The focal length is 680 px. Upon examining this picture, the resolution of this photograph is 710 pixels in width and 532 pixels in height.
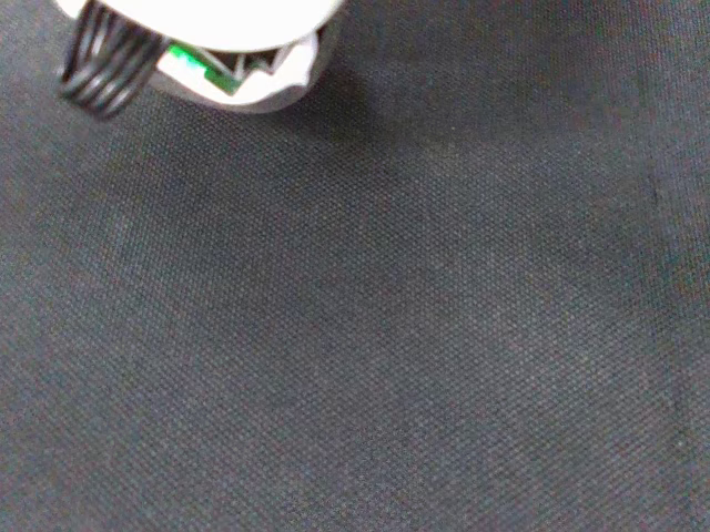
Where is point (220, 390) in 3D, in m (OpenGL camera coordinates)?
(-0.020, -0.018, -0.099)

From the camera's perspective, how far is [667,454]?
97 millimetres

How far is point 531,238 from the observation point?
11.1 cm

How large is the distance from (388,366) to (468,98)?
2.07 inches

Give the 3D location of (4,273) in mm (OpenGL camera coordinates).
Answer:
(-55, -1, -106)

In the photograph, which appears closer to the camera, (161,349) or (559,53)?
(161,349)

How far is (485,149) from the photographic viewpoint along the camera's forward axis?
11.8cm

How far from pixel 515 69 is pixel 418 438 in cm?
7.0

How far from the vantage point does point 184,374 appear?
0.329 ft

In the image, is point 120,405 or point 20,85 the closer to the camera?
point 120,405

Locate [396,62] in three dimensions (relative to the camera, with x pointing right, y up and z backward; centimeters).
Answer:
(0.7, 3.8, -12.6)

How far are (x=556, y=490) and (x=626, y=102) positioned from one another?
0.230 feet

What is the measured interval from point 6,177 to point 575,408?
0.10 m

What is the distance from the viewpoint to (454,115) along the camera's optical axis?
121mm

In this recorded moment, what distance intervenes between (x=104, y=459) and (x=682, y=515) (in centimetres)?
8.0

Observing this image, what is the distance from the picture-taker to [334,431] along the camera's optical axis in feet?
0.32

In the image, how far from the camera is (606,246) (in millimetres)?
110

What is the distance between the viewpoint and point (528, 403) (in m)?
0.10

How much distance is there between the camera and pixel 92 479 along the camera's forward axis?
94mm

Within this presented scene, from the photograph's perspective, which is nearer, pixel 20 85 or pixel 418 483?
pixel 418 483

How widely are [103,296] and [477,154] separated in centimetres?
6.6
